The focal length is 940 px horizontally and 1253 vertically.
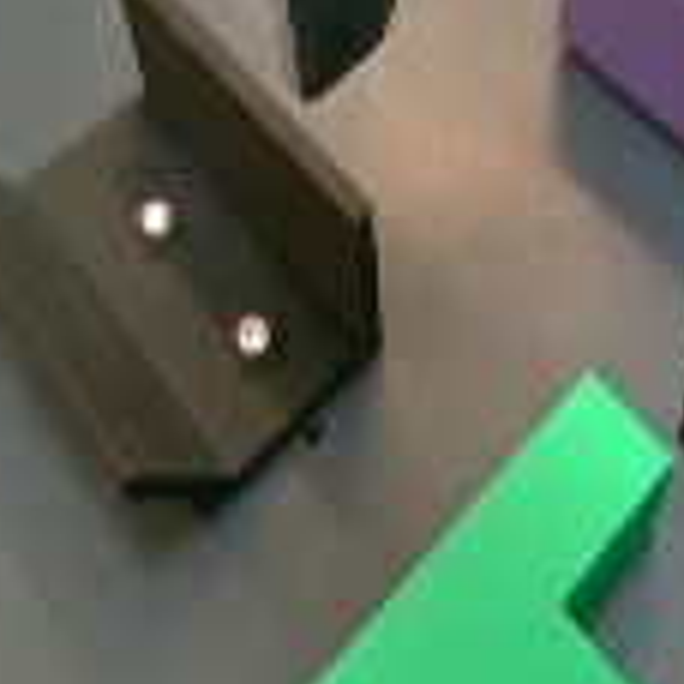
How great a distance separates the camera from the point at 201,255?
0.31 m

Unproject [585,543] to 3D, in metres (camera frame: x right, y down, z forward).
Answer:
(0.060, 0.037, 0.226)

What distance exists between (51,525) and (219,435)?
0.168 ft

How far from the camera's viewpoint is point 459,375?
288 mm

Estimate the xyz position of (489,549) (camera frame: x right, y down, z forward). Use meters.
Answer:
(0.037, 0.039, 0.228)

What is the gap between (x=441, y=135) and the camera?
0.34m

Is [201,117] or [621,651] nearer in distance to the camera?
[621,651]

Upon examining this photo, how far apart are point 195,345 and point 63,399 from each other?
0.166ft

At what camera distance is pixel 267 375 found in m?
0.29

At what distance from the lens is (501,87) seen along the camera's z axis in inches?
13.55

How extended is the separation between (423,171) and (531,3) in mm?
79

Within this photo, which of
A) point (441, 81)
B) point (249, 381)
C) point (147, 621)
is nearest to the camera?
point (147, 621)

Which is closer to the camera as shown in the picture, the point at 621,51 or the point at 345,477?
the point at 345,477

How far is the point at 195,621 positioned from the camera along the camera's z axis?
0.853ft

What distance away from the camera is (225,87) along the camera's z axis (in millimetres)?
285

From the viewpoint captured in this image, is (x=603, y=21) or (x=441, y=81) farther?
(x=441, y=81)

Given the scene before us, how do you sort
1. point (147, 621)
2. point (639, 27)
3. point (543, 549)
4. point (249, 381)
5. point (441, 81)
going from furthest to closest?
1. point (441, 81)
2. point (639, 27)
3. point (249, 381)
4. point (147, 621)
5. point (543, 549)

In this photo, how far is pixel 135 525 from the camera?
0.28 meters

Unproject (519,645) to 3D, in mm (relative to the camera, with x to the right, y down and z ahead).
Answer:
(42, 54, 216)

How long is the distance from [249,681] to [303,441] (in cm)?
5.7

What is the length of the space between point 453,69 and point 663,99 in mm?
78

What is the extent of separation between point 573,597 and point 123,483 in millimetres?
114

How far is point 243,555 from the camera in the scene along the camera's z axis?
268mm
